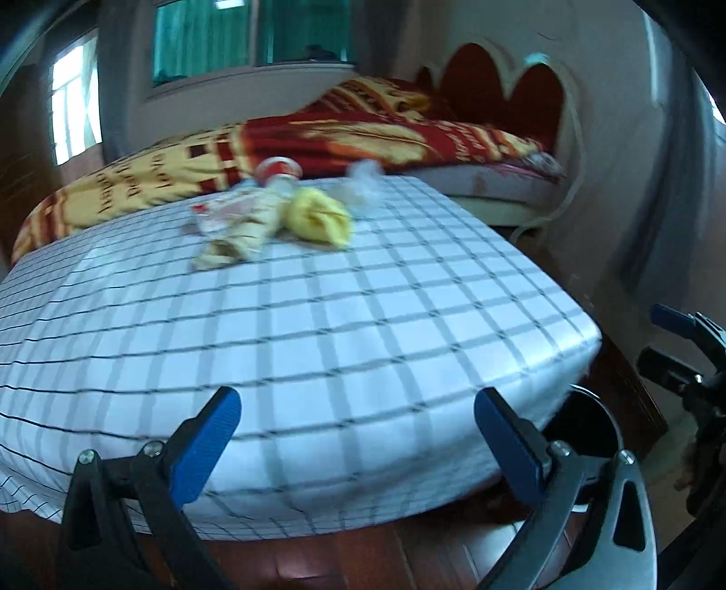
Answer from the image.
the spot at pixel (x=491, y=492) depth estimate	43.3 cm
the table at (x=318, y=327) depth estimate	21.3 cm
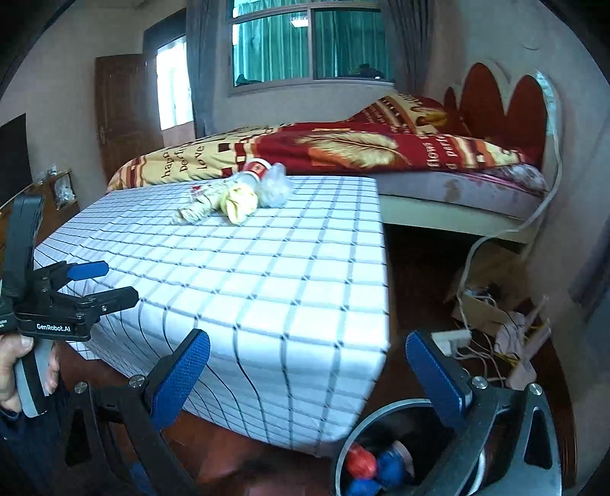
the round bin at (x=356, y=434) depth estimate	26.3 cm
the spot at pixel (x=154, y=356) depth estimate	25.0 cm
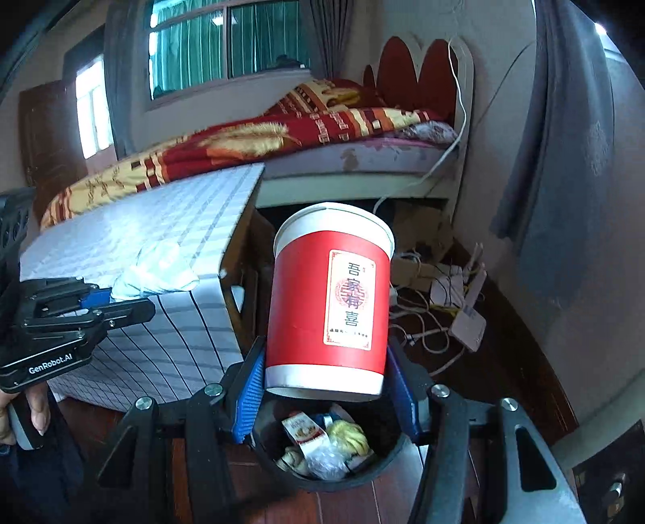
the spot at pixel (x=383, y=210) depth estimate	98.3 cm
the black bin at (x=396, y=448) depth estimate	26.5 cm
